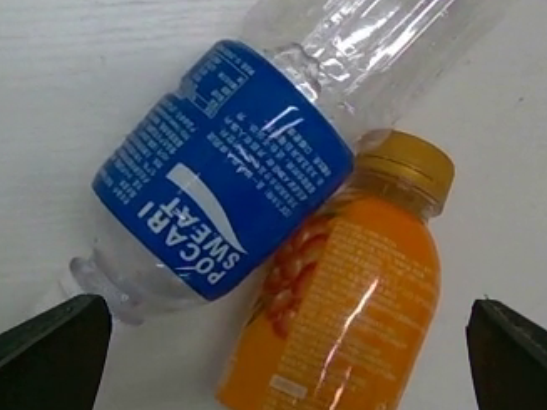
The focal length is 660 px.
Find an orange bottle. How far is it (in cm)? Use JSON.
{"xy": [333, 333], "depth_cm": 21.4}
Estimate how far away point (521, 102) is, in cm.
28.6
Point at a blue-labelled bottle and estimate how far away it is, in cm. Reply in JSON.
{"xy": [241, 153], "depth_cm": 19.7}
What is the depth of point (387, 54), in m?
0.210
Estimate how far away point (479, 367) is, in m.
0.141
